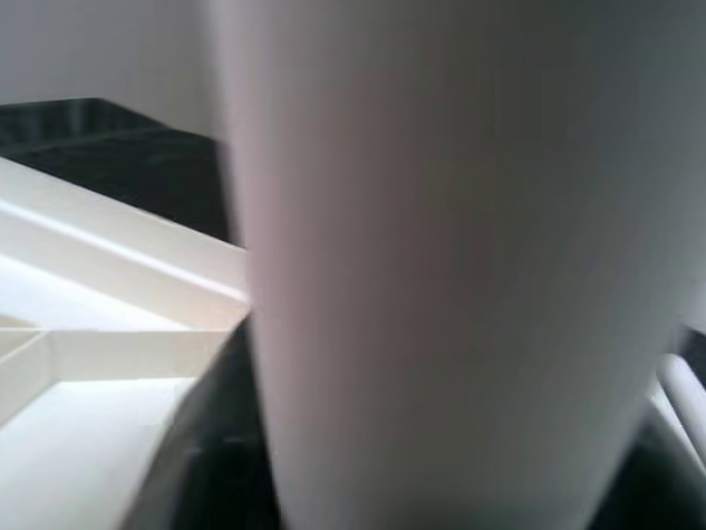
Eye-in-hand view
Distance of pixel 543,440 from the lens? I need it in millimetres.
58 millimetres
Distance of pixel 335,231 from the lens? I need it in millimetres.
50 millimetres
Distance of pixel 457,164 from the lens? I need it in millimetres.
45 millimetres
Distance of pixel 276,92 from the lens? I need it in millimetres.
41 millimetres
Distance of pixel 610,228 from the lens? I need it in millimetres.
47 millimetres
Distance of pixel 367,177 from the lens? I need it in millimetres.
47 millimetres
